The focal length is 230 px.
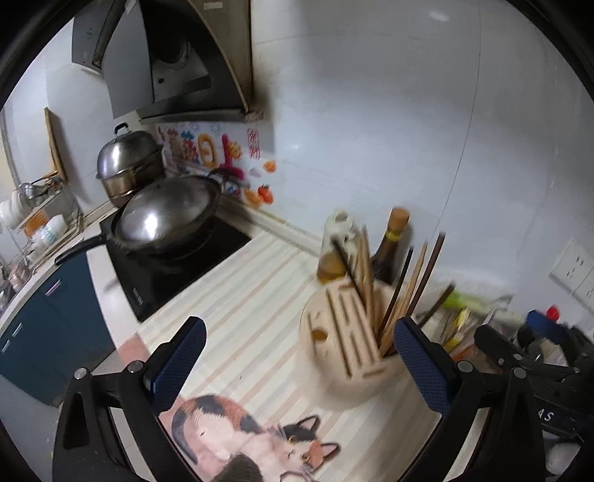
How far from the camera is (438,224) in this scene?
35.2 cm

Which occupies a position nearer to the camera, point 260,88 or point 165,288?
point 260,88

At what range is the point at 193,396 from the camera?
333 millimetres

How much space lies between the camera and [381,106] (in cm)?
29.8

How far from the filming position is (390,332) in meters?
0.234

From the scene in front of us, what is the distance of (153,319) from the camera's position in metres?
0.451

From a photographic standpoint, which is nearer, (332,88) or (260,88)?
(332,88)

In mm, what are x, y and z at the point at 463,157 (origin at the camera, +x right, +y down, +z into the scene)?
(251, -144, 259)

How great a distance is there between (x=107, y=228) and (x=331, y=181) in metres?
0.938

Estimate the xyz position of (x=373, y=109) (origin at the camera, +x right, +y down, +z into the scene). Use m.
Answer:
(0.123, -0.236, 0.309)

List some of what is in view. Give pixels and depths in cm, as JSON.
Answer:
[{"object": "table", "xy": [256, 297], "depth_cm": 51.1}, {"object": "chopstick-filled holder", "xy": [345, 352], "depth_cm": 22.4}]

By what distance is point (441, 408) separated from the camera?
0.058m

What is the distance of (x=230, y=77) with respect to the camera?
31.6 cm

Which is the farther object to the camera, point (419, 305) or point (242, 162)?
point (242, 162)

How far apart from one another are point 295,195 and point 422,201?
0.998 feet

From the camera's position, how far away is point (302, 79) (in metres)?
0.344

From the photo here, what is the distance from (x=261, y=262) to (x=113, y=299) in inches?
17.92

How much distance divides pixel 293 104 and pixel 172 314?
0.539 metres
